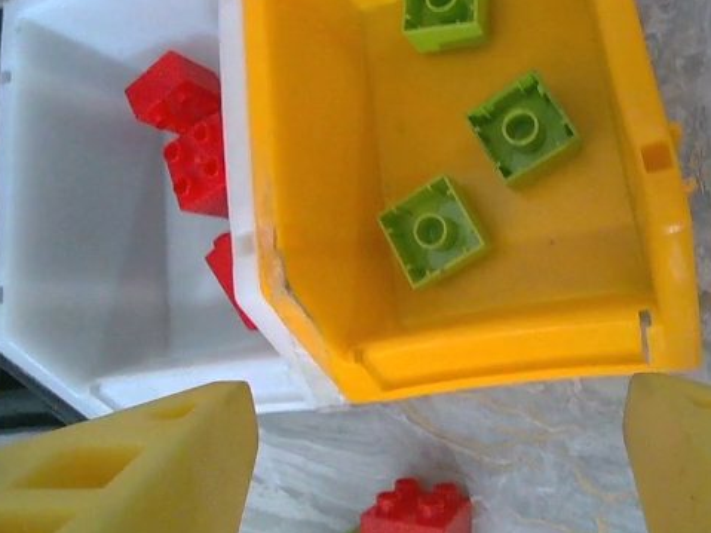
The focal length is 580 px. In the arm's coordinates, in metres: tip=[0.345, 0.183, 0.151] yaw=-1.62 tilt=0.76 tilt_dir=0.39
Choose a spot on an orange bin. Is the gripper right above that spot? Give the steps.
Orange bin: at (582, 290)
Going straight down, the gripper lands at: (554, 363)
Offset right in the picture ~ 0.006 m
Offset up in the picture ~ 0.024 m
Picture right, in the arm's axes = (cos(yaw), sin(yaw)) = (cos(-1.62), sin(-1.62)) = (-0.049, -0.999)
Picture up, in the arm's axes = (-sin(yaw), cos(yaw)) = (0.999, -0.049)
Move = offset right * picture right + offset up * picture up = 0.006 * (-0.049, -0.999) + 0.024 * (0.999, -0.049) = (0.024, -0.007) m
New position = tip + move = (0.345, 0.183) + (0.024, -0.007) = (0.369, 0.176) m
Distance to move = sqrt(0.024**2 + (-0.007)**2) = 0.025 m
Lined up (within 0.02 m)? 0.025 >= 0.02, so no
